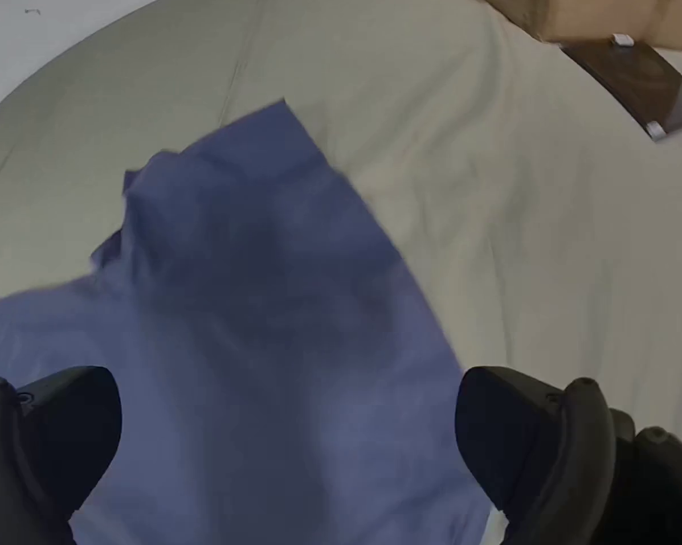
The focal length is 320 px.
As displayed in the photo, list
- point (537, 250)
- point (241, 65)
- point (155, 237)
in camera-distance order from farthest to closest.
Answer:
point (241, 65) → point (155, 237) → point (537, 250)

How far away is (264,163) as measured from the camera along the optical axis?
0.804 feet

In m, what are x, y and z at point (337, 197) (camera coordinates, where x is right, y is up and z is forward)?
(-0.002, 0.054, 0.230)

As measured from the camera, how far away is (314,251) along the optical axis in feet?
0.710

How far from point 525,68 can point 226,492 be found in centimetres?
44.8

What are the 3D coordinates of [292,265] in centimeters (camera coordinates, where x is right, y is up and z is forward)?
(-3.2, 0.5, 21.3)

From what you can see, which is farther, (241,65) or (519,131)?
(241,65)

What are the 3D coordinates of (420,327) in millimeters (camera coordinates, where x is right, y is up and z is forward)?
(48, -34, 194)

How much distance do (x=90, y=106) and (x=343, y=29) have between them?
0.385 m

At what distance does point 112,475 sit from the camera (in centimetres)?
16.8

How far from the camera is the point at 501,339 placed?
0.186 meters

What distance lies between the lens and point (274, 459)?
0.173 metres

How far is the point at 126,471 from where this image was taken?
6.69 inches

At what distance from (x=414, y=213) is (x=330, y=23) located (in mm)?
294

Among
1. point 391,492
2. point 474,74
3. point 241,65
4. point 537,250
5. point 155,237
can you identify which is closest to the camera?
point 391,492

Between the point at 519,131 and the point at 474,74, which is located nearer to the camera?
the point at 519,131

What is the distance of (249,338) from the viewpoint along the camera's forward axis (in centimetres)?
19.9

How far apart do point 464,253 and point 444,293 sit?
3.0cm

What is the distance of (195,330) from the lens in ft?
0.671

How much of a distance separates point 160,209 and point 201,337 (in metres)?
0.113

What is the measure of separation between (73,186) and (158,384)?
26.5 centimetres

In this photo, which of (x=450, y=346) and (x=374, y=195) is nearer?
(x=450, y=346)

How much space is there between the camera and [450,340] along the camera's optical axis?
190mm
